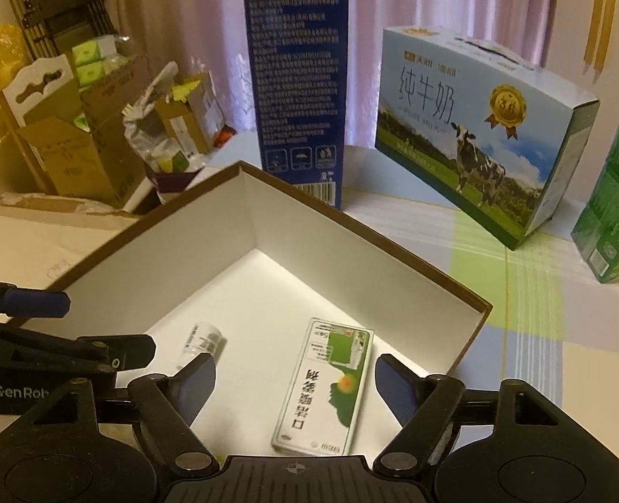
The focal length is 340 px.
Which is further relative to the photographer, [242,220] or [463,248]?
[463,248]

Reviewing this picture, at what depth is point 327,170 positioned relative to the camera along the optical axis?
38.6 centimetres

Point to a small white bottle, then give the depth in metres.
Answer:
(202, 342), 0.286 metres

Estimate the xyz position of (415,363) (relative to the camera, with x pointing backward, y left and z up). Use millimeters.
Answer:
(-295, -96, -99)

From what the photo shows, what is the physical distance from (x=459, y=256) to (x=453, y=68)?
0.224 metres

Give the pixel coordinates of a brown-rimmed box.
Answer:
[372, 229]

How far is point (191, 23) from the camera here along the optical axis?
3.957 feet

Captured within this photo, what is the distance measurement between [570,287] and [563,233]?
104 millimetres

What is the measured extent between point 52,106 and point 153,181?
1.591ft

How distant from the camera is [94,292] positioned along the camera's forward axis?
0.252m

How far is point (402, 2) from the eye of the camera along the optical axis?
0.992 m

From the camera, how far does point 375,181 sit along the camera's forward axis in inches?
19.10

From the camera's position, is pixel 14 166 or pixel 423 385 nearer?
pixel 423 385

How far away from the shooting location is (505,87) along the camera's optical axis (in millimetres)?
300

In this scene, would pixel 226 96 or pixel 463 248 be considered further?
pixel 226 96

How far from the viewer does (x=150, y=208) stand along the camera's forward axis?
3.565 feet

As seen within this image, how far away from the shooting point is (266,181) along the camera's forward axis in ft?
0.992

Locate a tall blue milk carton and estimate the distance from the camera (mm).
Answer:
[297, 88], 311 mm

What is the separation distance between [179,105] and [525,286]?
0.887 metres

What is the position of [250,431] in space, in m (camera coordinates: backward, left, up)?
(-0.258, 0.048, -0.147)

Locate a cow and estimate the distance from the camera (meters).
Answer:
(480, 167), 0.382 meters
